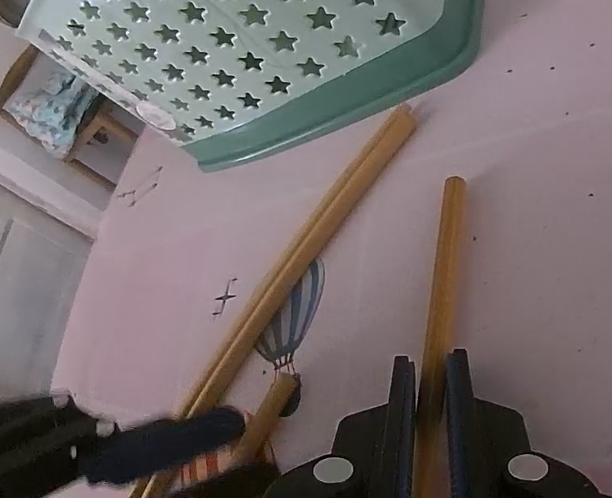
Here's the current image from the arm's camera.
Work out how far point (271, 214) is from the camera's viewpoint. Reply in plain English. The camera is separated from point (271, 214) by 21.9 cm.
Looking at this photo, is point (579, 86) farther from the camera than point (531, 373)? yes
Which of point (122, 211) and point (261, 336) is at the front, depth-wise? Reply in plain English. Comparing point (122, 211) with point (261, 336), the nearer to the camera is point (261, 336).
